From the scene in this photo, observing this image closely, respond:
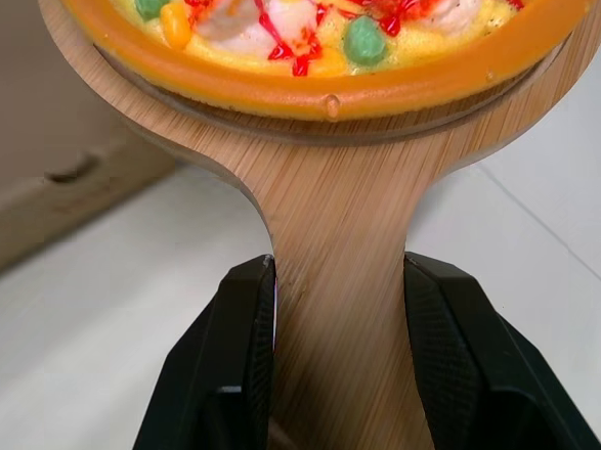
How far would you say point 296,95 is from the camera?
8.8 cm

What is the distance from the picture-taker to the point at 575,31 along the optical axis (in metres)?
0.12

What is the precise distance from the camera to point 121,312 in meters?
0.19

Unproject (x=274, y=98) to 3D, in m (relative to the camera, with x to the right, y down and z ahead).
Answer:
(-0.006, -0.028, 0.089)

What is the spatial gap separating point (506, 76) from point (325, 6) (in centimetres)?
4.6

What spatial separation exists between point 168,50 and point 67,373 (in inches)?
5.79

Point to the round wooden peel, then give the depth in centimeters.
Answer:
(327,195), 10.0 centimeters

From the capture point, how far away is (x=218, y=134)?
4.19 inches

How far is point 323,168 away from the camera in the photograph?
103 millimetres

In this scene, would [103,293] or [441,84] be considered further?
[103,293]

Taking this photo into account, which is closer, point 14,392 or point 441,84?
point 441,84

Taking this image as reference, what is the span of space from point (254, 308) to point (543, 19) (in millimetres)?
96

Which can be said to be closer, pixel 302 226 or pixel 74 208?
pixel 302 226

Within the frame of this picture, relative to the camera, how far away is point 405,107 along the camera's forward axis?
8.9cm

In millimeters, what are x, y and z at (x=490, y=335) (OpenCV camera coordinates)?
(31, 18, 63)

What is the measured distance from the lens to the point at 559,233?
0.30 meters

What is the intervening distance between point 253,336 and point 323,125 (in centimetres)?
5.8

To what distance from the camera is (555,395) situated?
58mm
